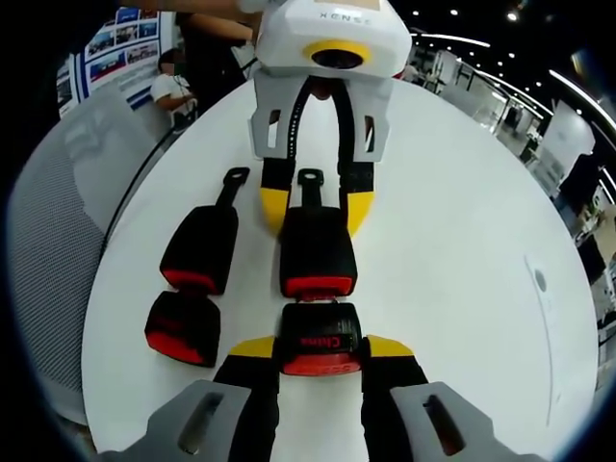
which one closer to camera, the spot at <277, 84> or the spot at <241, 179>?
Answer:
The spot at <277, 84>
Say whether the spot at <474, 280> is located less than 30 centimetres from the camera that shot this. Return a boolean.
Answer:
True
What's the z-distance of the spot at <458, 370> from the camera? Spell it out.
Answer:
Eleven centimetres
